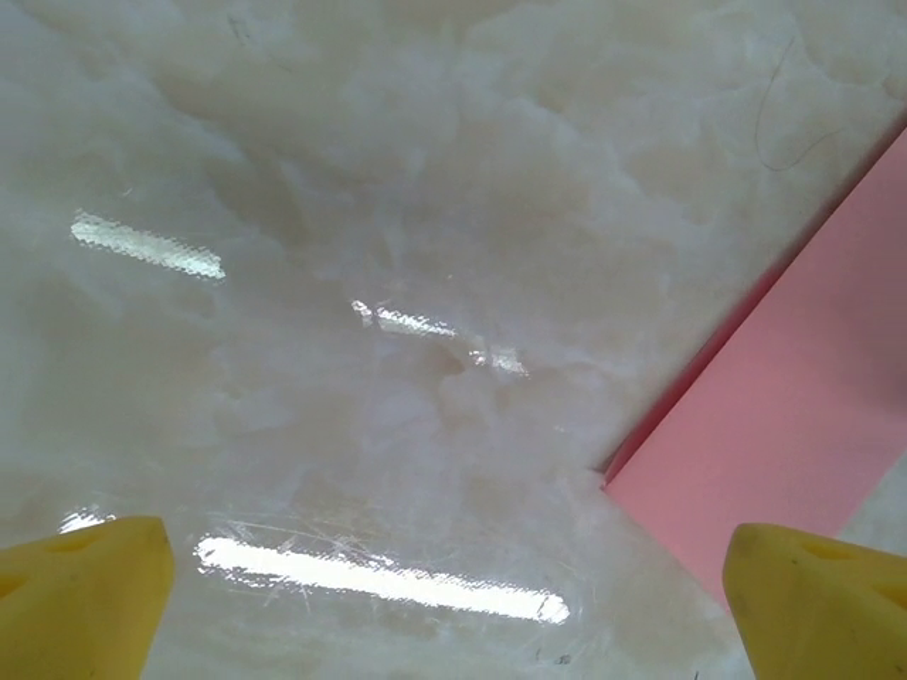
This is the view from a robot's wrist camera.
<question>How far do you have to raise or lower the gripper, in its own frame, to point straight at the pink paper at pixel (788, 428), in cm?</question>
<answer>4 down</answer>
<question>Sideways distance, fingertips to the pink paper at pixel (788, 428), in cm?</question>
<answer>12 to the right</answer>
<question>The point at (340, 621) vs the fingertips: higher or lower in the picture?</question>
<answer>lower</answer>
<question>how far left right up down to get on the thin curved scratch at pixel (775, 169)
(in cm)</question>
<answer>11 to the right and 4 up</answer>
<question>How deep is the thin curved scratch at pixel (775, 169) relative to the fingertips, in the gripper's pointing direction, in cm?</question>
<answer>12</answer>
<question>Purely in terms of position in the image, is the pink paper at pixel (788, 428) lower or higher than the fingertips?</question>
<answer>higher</answer>
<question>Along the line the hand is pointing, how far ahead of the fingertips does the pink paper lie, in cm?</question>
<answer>10</answer>
